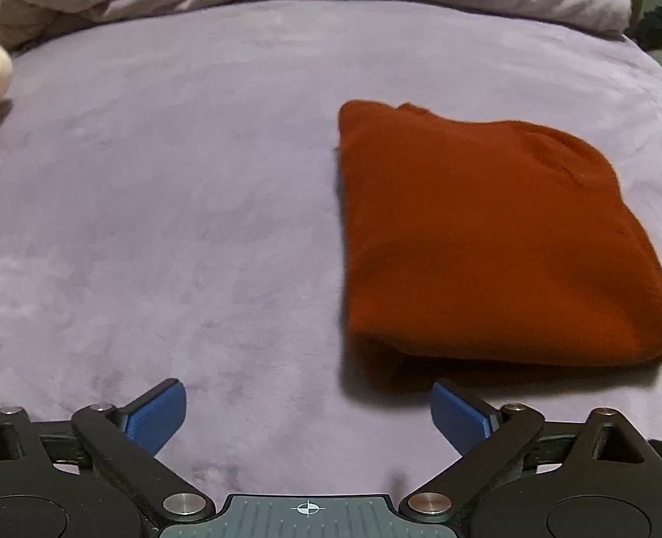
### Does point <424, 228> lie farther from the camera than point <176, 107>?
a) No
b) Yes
a

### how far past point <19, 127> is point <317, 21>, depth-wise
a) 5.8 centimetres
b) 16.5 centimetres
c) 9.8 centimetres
b

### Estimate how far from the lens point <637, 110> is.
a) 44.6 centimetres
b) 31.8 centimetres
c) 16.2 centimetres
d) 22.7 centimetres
a

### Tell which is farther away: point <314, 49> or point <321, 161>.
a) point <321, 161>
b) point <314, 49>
b

